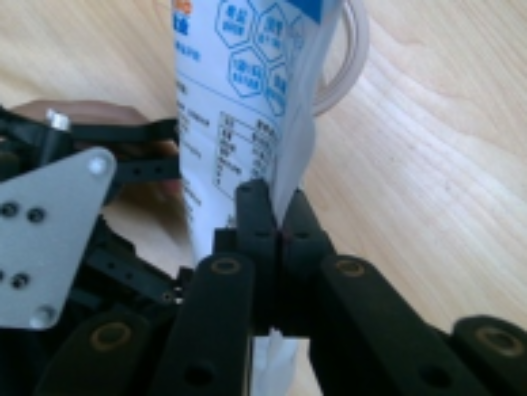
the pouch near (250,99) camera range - 0.12 m.
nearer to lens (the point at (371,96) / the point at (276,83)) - The point at (276,83).
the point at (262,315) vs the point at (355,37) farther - The point at (355,37).
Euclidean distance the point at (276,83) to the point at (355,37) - 0.19 m.
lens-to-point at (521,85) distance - 0.28 m.
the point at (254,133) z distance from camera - 0.13 m.
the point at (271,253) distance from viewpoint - 0.08 m.
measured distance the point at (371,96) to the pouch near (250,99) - 0.18 m.
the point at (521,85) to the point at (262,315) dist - 0.29 m.
